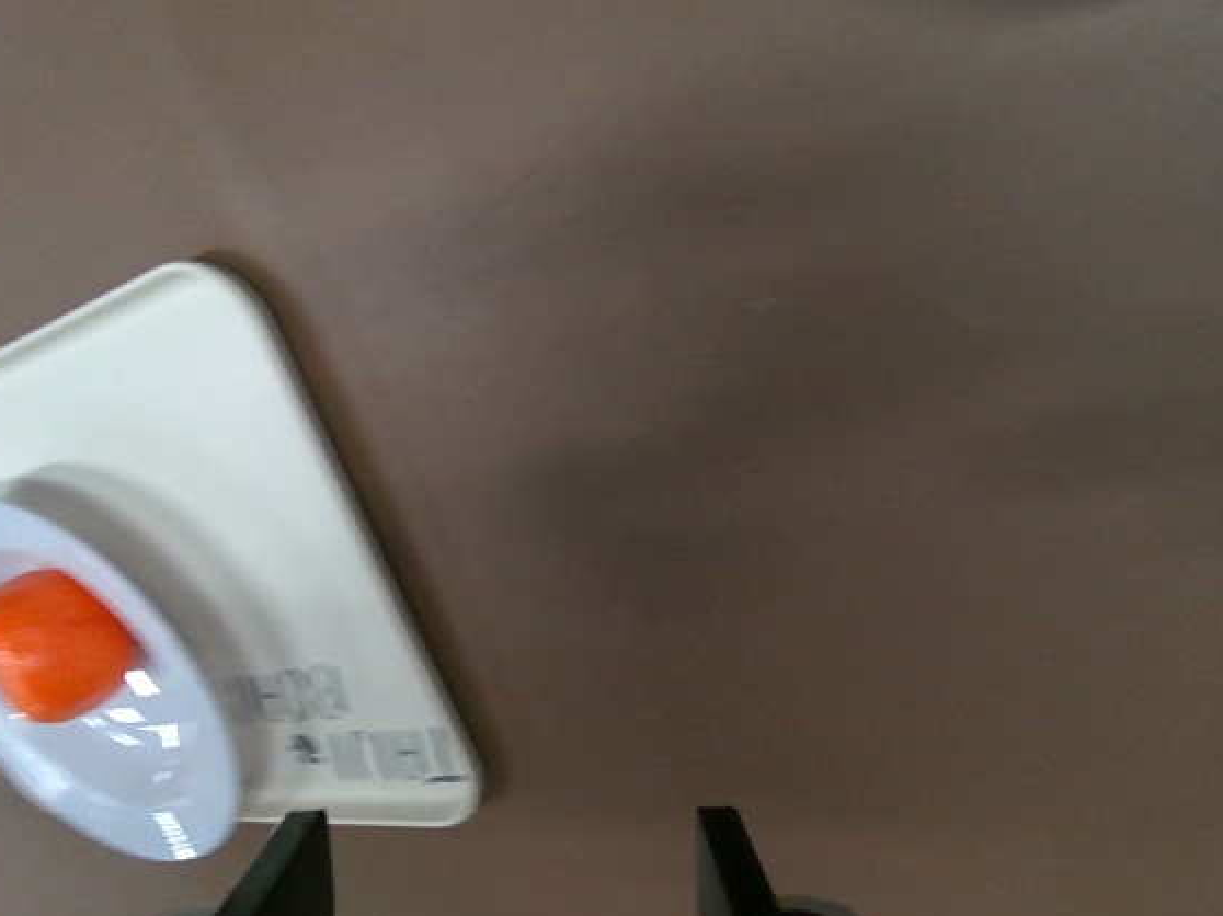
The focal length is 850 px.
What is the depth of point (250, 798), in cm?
46.9
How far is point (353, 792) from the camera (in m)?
0.427
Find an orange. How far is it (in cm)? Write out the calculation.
Pixel: (55, 651)
Endpoints: (1, 691), (96, 597)
Apparent size = sqrt((96 - 1)^2 + (691 - 597)^2) = 134 px
Actual size: about 6.5 cm
Depth = focal length * actual size / apparent size = 850 * 6.5 / 134 = 41.2 cm
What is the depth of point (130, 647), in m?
0.427
